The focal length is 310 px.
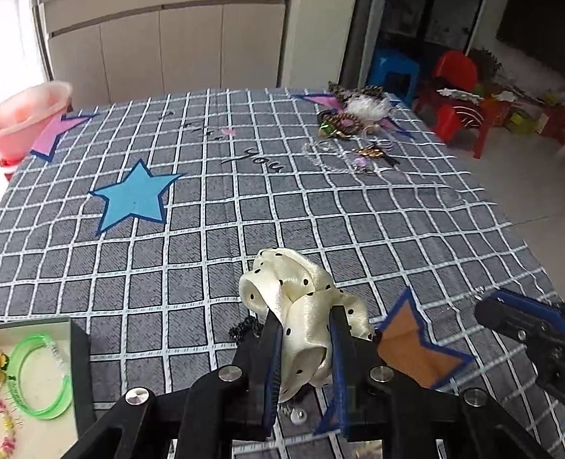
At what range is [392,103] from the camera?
1.971ft

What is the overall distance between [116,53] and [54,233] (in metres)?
1.27

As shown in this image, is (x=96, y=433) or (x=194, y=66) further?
(x=194, y=66)

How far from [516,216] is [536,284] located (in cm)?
137.6

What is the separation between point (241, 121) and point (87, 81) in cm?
124.7

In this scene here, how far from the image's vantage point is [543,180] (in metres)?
1.62

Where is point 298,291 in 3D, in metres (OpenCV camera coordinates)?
(0.006, 0.024, 0.117)

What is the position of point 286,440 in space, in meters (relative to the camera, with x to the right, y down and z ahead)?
(0.000, 0.156, 0.188)

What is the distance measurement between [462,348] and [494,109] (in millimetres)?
2462

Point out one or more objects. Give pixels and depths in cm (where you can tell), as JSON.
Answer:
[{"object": "pink basin", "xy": [27, 121]}, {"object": "green bangle", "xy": [39, 376]}, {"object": "cream polka-dot scrunchie", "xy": [284, 282], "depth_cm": 12.5}, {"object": "checked tablecloth", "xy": [205, 245], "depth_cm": 30.5}]

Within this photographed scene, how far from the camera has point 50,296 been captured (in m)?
0.24

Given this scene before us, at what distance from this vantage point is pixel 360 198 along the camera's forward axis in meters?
0.37

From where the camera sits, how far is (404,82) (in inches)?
58.47

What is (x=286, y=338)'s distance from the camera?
10.4 cm

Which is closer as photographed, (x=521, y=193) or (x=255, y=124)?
(x=255, y=124)

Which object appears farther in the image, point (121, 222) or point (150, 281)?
point (121, 222)

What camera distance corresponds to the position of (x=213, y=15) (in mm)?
1118

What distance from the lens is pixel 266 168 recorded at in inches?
15.60
